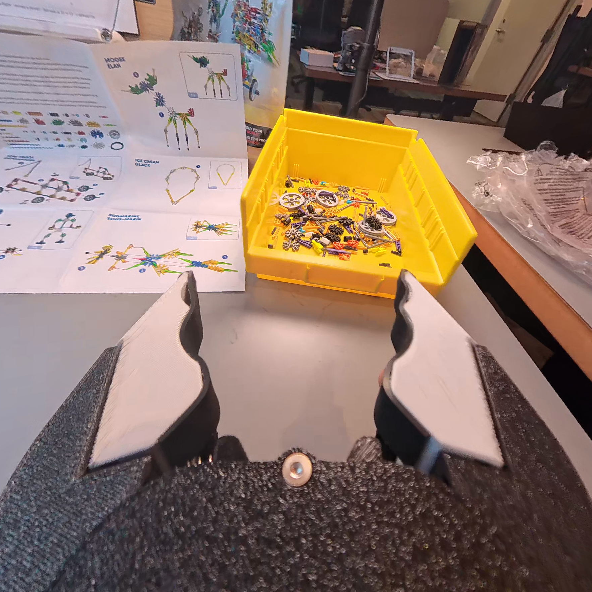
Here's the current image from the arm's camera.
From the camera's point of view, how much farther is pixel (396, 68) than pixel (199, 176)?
108.0 centimetres

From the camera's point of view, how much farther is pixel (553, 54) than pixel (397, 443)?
224.2 centimetres

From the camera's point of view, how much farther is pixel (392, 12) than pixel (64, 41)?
104.3 centimetres

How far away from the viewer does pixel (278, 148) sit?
37.4 centimetres

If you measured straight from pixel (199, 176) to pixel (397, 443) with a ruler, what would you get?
46.9 centimetres

